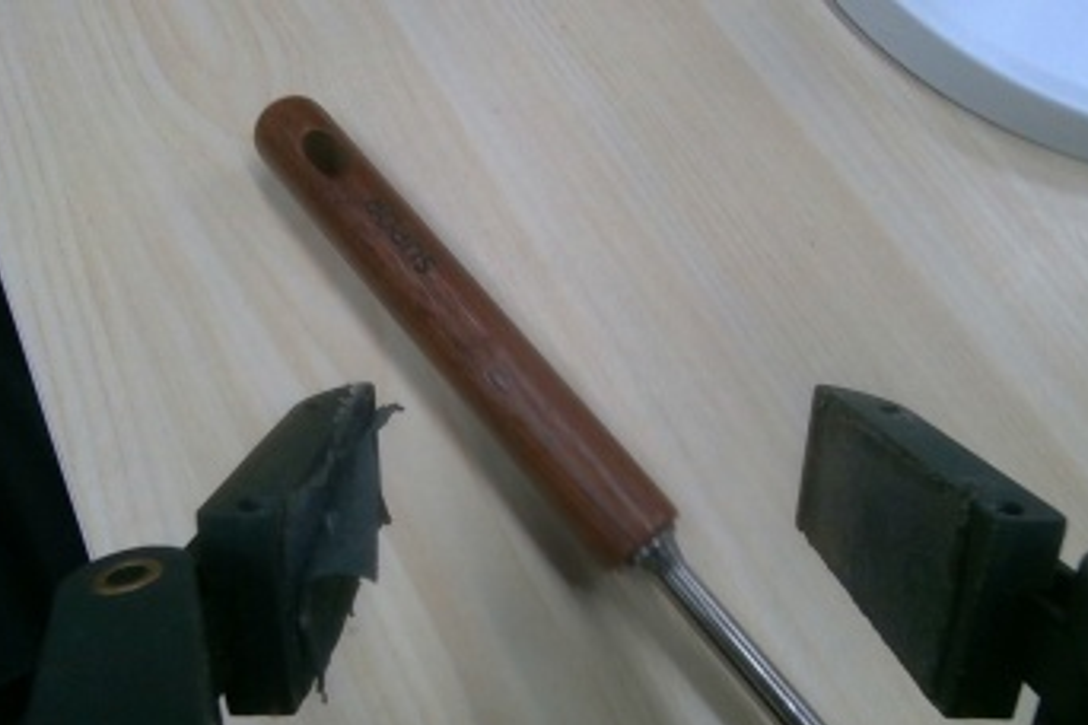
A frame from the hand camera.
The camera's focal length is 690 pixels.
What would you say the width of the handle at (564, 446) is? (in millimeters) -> 16
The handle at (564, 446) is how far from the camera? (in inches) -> 5.0
